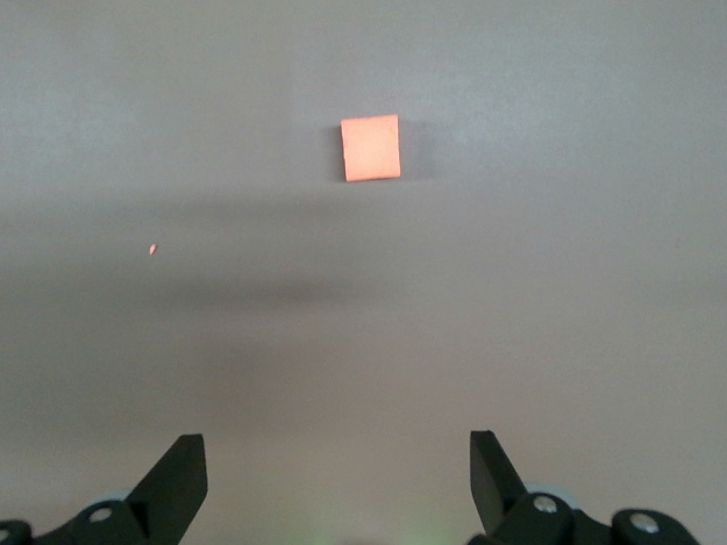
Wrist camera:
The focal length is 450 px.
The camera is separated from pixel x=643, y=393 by 60.0 cm.
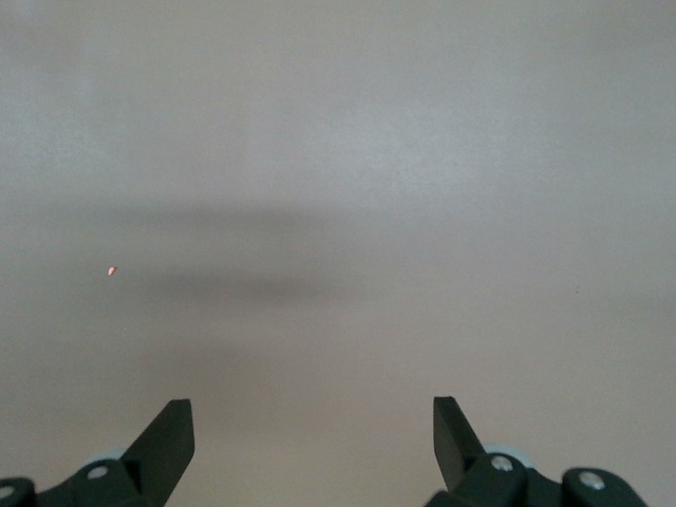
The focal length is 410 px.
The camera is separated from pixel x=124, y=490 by 9.5 cm.
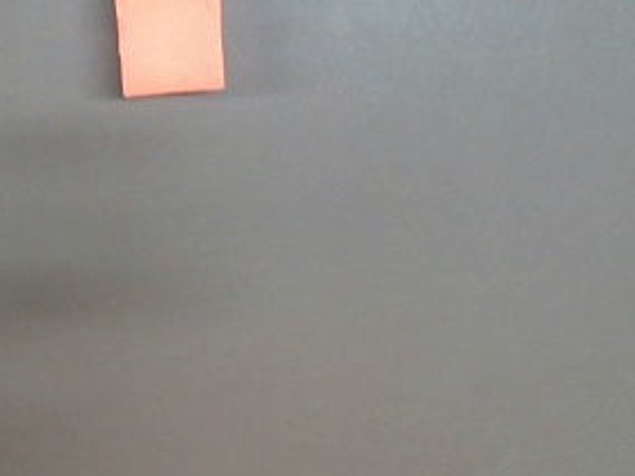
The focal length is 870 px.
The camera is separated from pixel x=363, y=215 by 58.3 cm.
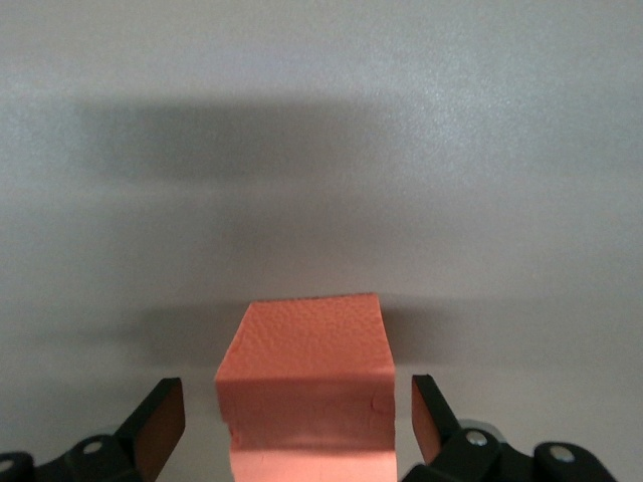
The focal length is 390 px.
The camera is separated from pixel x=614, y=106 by 15.6 cm.
